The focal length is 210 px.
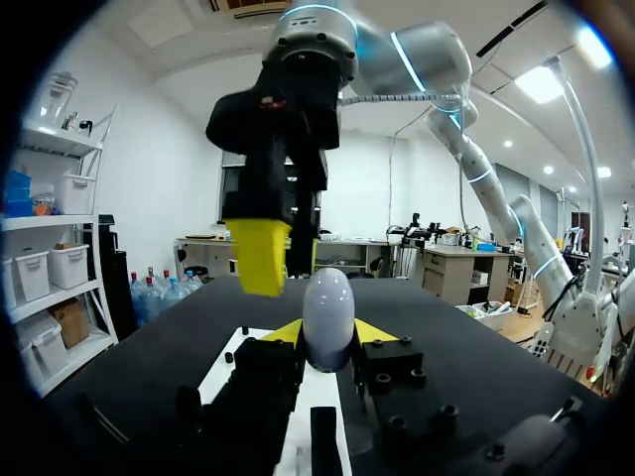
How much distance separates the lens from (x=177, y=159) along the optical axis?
6.408 feet

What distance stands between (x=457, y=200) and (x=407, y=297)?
2932 mm

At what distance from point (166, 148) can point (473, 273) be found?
11.983 ft

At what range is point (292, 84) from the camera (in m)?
0.119

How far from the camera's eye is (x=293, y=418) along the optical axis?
0.473ft

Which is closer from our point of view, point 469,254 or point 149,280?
point 149,280

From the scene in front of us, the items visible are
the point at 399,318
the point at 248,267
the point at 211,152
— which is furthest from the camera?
the point at 211,152

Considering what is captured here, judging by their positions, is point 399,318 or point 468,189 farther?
point 468,189

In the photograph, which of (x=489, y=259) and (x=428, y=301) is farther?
(x=489, y=259)

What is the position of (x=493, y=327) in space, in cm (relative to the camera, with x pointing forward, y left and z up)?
(123.1, -140.0, -72.1)

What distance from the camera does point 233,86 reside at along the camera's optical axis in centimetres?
167.6

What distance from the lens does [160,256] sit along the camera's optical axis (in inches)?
70.55

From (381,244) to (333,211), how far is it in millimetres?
801

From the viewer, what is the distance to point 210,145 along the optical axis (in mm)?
2671

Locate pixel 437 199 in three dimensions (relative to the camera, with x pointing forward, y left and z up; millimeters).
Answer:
(2707, -1600, 619)

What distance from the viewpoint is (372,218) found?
9.201ft

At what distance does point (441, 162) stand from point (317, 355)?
3.375 m

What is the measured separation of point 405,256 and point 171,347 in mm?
2484

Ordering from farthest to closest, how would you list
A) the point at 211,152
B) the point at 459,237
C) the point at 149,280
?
the point at 211,152, the point at 459,237, the point at 149,280

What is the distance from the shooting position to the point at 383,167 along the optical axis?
2808mm

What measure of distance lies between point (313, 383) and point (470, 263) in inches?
76.84

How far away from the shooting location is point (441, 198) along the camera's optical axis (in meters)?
2.706

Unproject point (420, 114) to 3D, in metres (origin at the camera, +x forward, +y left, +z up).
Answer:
(2.193, -1.231, 1.693)
